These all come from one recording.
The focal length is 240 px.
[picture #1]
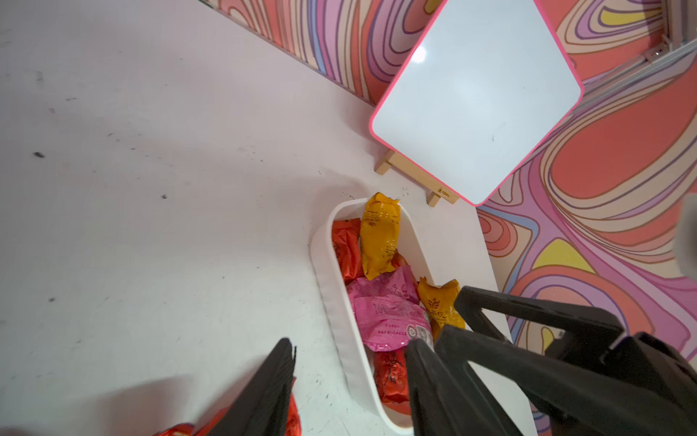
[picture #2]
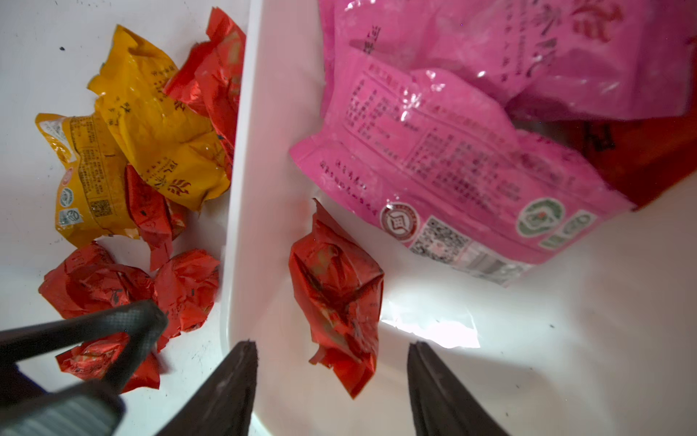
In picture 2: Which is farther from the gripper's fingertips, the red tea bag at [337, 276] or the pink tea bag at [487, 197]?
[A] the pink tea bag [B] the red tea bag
[A]
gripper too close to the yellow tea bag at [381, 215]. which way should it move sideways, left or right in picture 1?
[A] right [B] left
[B]
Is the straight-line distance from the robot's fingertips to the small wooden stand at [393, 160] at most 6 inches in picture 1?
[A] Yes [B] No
[B]
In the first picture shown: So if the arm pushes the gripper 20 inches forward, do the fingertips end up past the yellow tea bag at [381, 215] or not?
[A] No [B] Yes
[B]
